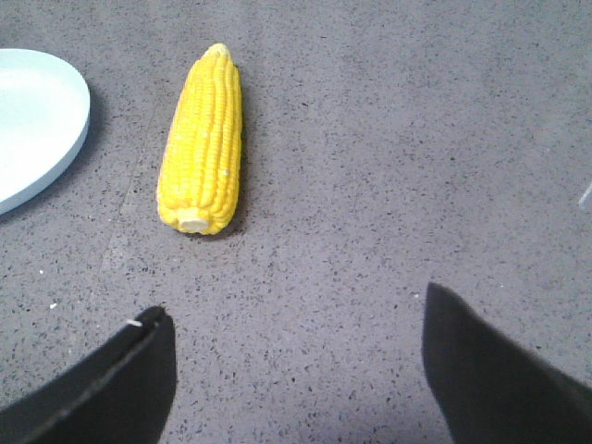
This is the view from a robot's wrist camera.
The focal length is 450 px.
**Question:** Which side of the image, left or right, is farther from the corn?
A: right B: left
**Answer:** A

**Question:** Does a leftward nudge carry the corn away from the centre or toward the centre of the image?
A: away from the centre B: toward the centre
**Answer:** A

